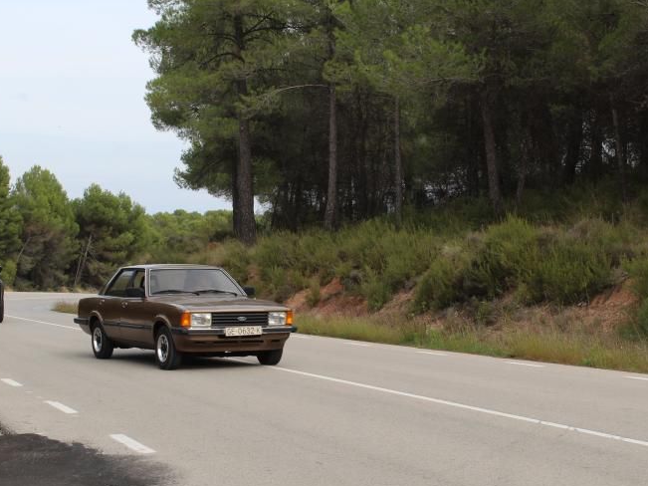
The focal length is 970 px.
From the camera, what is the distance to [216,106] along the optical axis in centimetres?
3895

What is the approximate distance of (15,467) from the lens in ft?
24.5

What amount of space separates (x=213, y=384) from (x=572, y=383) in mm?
4787

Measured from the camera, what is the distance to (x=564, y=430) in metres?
9.25

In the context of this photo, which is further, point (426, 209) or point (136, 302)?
point (426, 209)

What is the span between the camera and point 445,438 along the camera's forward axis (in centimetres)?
881

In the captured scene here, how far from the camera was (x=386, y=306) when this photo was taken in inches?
1065

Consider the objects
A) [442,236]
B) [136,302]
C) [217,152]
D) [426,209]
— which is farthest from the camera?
[217,152]

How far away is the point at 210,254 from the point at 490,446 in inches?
1236

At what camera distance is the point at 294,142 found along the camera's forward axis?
4358cm

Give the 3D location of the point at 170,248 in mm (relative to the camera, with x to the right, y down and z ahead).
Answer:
(-7327, 260, 46294)

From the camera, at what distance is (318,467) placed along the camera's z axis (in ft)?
24.6

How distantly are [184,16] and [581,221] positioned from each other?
19121mm

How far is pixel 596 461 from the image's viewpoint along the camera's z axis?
25.5ft

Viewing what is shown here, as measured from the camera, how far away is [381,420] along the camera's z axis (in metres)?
9.84

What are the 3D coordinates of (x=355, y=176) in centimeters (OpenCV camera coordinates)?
(141, -294, 4361)

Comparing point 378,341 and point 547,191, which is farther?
point 547,191

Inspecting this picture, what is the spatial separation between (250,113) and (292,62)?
2782 mm

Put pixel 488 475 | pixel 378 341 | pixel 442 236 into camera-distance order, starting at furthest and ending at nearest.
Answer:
pixel 442 236, pixel 378 341, pixel 488 475

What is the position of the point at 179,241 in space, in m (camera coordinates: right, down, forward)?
(-7.12, -0.08, 47.81)

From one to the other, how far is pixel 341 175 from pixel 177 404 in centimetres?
3500

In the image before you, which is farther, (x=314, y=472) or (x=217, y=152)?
(x=217, y=152)

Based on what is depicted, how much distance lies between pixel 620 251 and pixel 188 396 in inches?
533
